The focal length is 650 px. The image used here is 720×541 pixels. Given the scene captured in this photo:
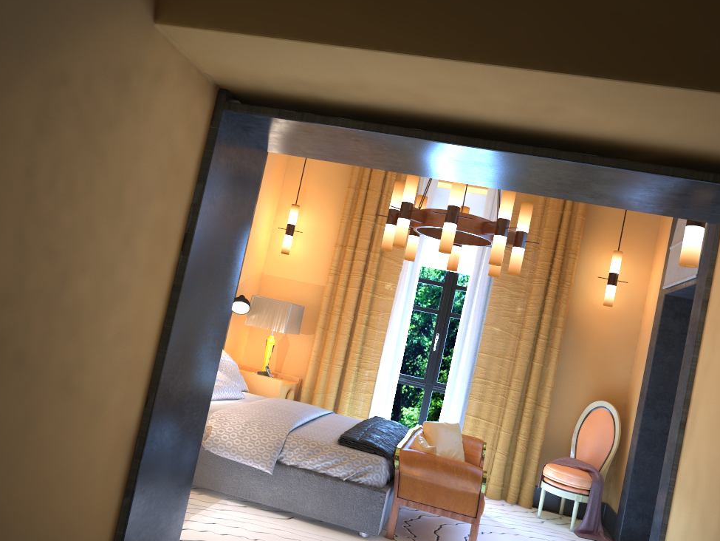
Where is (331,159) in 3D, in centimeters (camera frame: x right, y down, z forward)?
(-14, -54, 321)

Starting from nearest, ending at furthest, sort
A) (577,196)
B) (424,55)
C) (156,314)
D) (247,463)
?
1. (424,55)
2. (156,314)
3. (577,196)
4. (247,463)

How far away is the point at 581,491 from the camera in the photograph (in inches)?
221

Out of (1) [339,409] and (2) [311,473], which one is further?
(1) [339,409]

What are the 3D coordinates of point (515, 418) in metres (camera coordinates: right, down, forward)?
(1.49, 1.42, 6.25)

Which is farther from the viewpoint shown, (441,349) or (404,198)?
(441,349)

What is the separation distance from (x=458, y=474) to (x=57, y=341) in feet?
9.55

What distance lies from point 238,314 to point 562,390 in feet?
10.9

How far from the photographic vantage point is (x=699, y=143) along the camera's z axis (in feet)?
7.43

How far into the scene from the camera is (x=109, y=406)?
7.90 ft

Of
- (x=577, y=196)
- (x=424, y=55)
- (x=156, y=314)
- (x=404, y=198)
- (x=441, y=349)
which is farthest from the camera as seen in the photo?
(x=441, y=349)

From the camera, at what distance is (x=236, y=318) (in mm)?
6670

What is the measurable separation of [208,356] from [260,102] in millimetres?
1196

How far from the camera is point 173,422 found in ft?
9.37

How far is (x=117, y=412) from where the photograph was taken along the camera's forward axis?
2.46 metres

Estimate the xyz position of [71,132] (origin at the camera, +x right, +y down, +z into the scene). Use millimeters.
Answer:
(-850, -405, 1935)

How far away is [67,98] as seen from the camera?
189cm

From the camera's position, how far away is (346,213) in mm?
6836

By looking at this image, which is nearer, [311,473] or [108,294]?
[108,294]

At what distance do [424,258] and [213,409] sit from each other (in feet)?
10.2

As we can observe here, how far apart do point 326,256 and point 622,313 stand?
3.04 meters

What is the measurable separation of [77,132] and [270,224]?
516 cm

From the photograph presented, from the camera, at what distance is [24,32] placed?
1693mm
